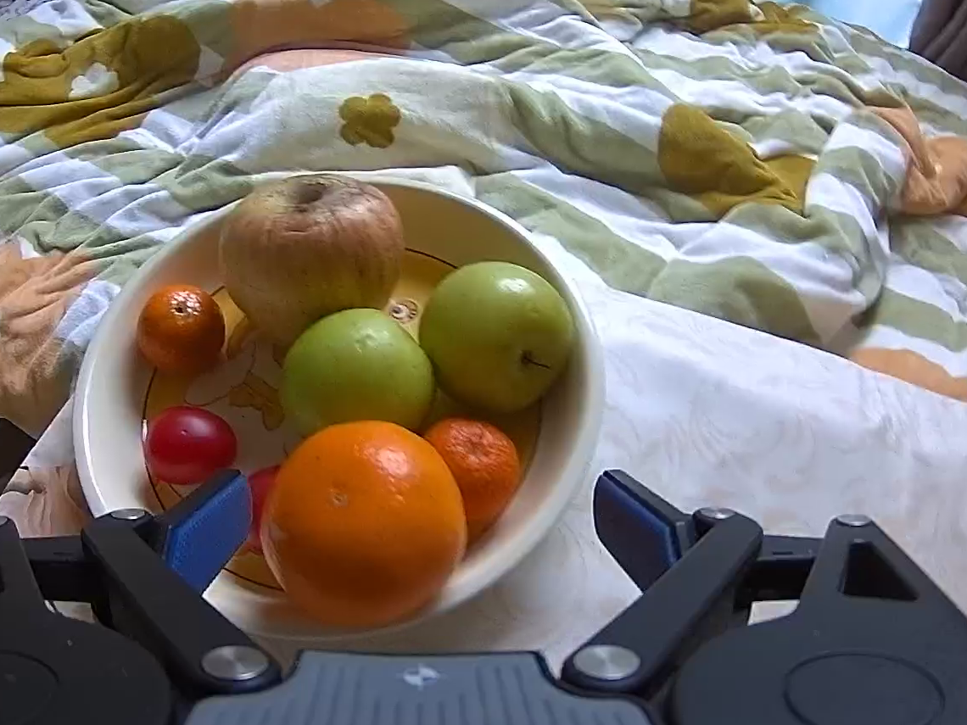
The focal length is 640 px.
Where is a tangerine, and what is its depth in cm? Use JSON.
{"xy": [477, 453], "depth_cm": 19.4}
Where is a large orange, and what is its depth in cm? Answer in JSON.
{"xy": [365, 521], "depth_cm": 15.3}
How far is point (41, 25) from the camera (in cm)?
72.5
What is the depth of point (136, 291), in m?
0.25
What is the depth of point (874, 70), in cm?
68.2
